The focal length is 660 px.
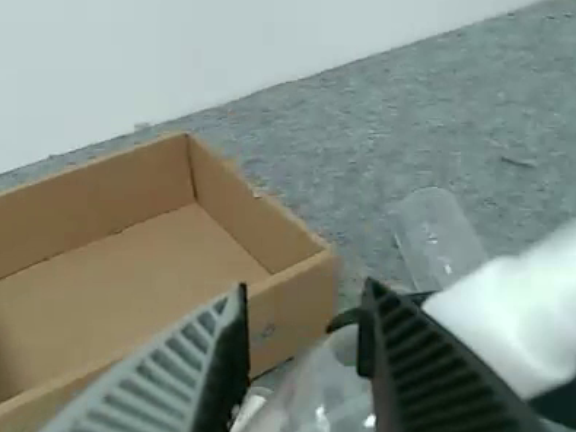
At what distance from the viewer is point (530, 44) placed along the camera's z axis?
61.5 cm

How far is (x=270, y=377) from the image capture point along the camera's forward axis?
12.31 inches

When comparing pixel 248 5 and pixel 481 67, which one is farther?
pixel 481 67

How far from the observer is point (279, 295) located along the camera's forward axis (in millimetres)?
295

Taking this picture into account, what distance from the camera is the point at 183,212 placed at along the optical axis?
16.67 inches

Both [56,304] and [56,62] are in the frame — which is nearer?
[56,304]

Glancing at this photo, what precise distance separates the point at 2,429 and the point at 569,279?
0.691 ft

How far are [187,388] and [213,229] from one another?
311mm

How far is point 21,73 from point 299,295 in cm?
27.6

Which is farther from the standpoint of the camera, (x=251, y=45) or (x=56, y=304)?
(x=251, y=45)

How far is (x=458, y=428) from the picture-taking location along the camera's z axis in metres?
0.089

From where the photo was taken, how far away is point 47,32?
45.2 centimetres

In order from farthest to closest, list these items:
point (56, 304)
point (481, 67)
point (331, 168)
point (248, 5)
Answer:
1. point (481, 67)
2. point (248, 5)
3. point (331, 168)
4. point (56, 304)

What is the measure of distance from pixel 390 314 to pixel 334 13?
49.4 cm

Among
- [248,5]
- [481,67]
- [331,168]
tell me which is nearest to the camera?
[331,168]

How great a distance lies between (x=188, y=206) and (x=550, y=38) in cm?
41.2

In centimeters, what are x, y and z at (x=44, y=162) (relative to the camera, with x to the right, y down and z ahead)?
(-17.7, -3.9, 48.9)

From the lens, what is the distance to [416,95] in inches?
21.39

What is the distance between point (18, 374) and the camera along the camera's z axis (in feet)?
1.063

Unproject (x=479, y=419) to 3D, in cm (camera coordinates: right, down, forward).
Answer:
(2.6, 2.7, 8.8)

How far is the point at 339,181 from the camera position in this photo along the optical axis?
0.446 m

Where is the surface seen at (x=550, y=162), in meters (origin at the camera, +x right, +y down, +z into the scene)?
(0.183, -0.037, 0.450)

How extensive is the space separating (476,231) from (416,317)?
0.960 feet
